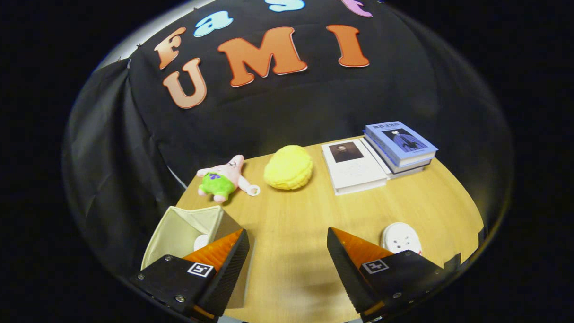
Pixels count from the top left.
**Question:** Depth of the storage box near (187,230) from the viewer? (in centimeters) Just the number.
**Answer:** 33.0

**Question:** Farther one, the point at (179,165) or the white shoe near (401,238)?
**Answer:** point at (179,165)

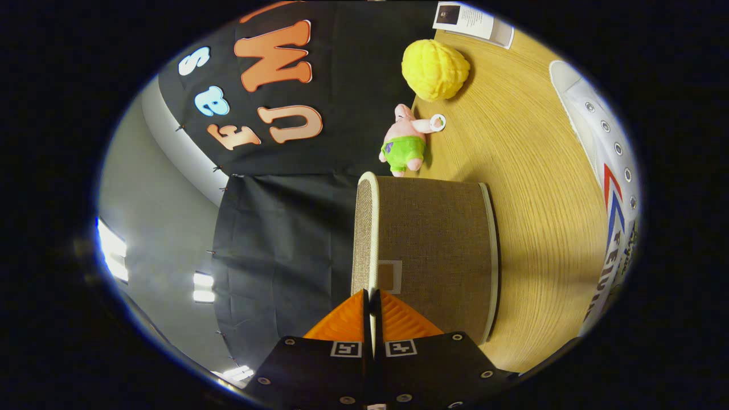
**Question:** Depth of the table near (529,188) from the viewer? (in centimeters) Just the number.
**Answer:** 14.8

**Question:** Farther one, the point at (507,288) or the black cloth near (285,245)?
**Answer:** black cloth near (285,245)

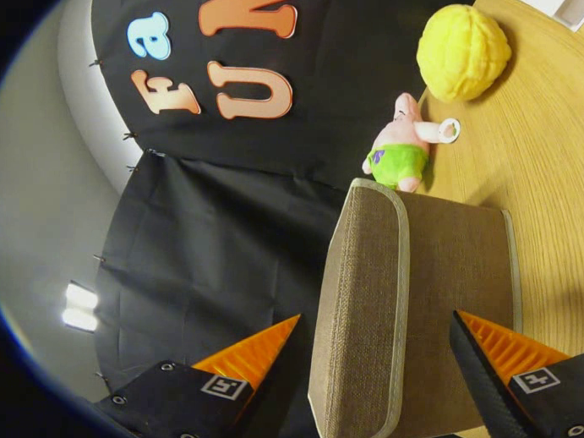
**Question:** Depth of the point at (165,164) from the viewer? (in centimeters) Just the number.
**Answer:** 136.0

**Question:** Farther one, the box near (413,309) or the point at (271,244)?
**Answer:** point at (271,244)

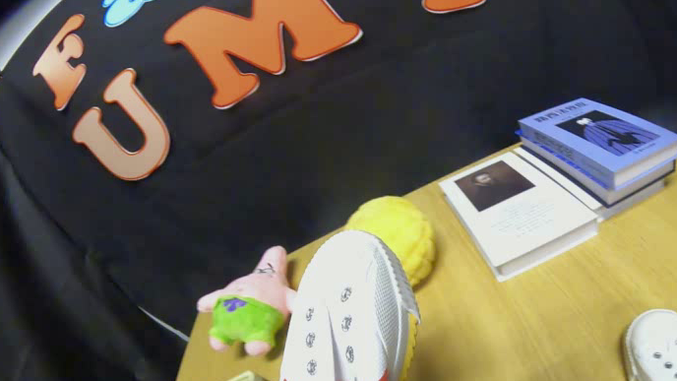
**Question:** Depth of the white book near (523,214) from the viewer? (in centimeters) Just the number.
**Answer:** 39.9

**Question:** Farther one, the fuzzy yellow round plush near (400,233) or the light wooden table near (542,352)?
**Answer:** fuzzy yellow round plush

